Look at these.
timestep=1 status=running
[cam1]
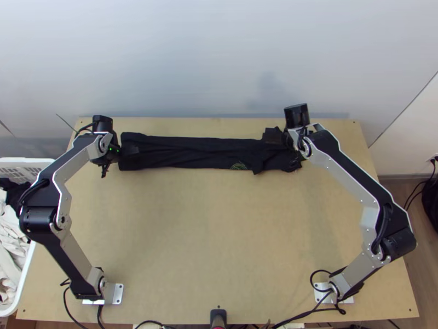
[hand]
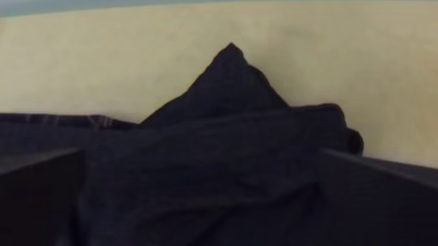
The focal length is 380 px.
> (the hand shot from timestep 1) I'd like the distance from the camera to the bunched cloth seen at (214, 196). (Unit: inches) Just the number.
9.1
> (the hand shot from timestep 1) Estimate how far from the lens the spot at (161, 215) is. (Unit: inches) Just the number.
9.0
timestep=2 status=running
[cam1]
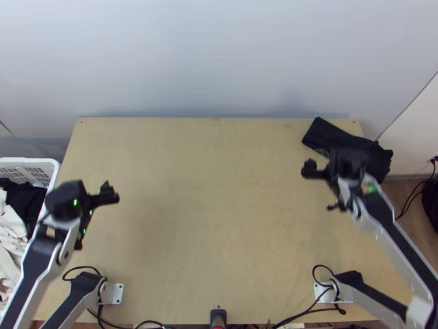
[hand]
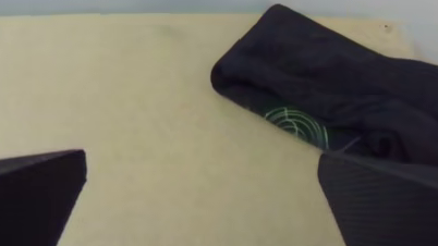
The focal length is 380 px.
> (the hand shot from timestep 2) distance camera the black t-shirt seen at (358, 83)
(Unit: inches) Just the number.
13.3
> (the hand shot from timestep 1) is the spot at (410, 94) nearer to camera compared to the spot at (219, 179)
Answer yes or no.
No
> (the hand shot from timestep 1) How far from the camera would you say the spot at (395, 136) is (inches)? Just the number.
11.1
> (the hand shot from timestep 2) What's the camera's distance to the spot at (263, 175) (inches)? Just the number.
12.7
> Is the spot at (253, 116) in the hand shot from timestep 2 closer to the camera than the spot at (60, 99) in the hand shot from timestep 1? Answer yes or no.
No
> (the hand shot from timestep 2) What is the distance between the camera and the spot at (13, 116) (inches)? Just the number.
13.2
